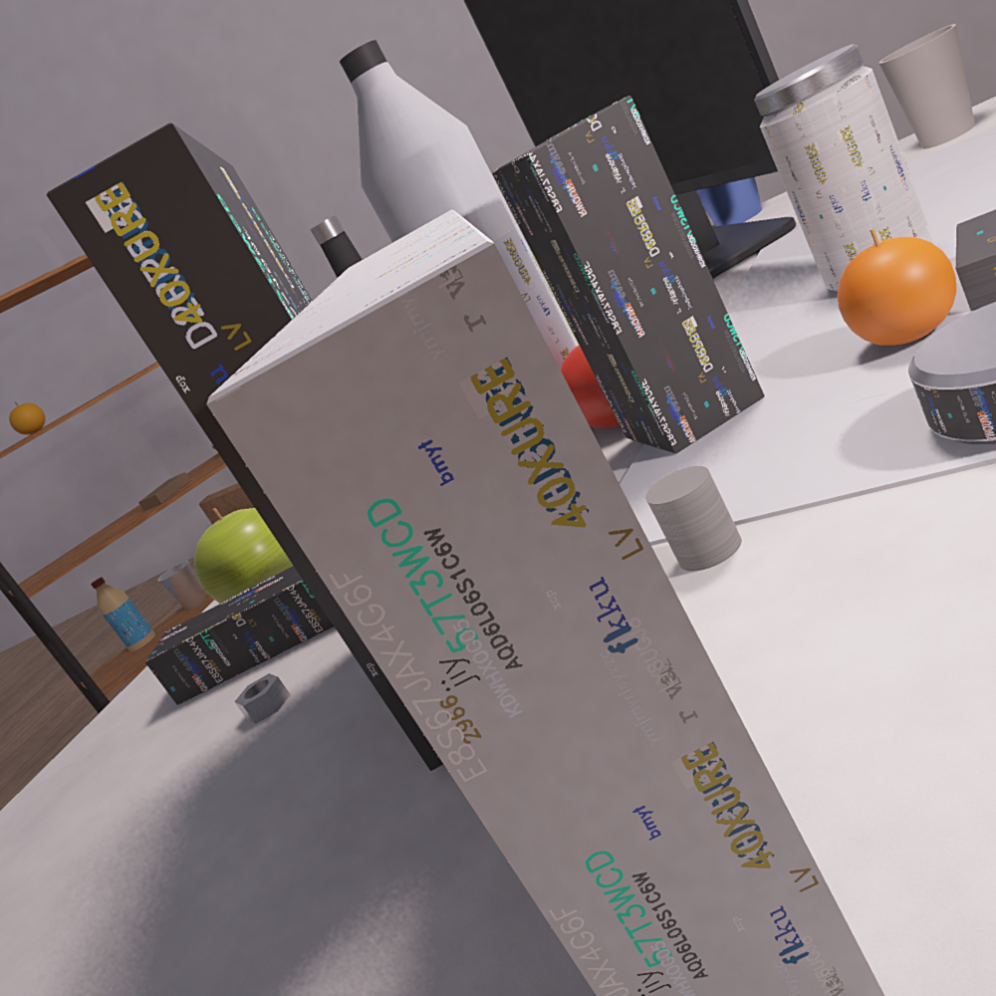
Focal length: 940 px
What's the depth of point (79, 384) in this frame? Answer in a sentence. That's 154.4 in.
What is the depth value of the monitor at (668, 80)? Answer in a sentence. The monitor at (668, 80) sits about 33.2 in away.
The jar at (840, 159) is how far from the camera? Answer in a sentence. It's 24.6 in away.
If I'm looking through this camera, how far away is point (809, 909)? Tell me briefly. Roughly 8.0 in from the viewpoint.
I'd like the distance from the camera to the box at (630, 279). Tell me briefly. Close to 21.3 in.
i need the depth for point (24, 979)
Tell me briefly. Estimated at 16.5 in.
